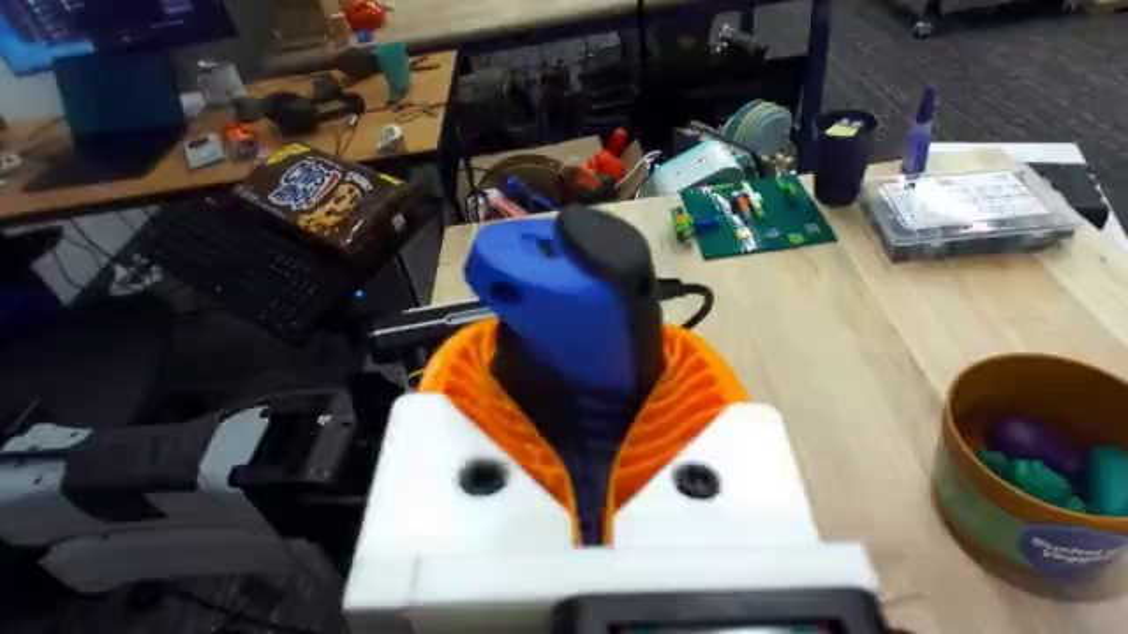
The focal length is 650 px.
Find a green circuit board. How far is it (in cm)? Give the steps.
Location: (785, 226)
Edge pixels: (694, 224), (818, 208)
Span in pixels = √((818 - 694)² + (224 - 208)²) = 125 px
Actual span ≈ 16.4 cm
Depth = focal length · actual span / span in pixels = 650 · 16.4 / 125 = 85.3 cm
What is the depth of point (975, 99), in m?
2.790
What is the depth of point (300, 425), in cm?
39.9
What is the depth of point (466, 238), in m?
0.919
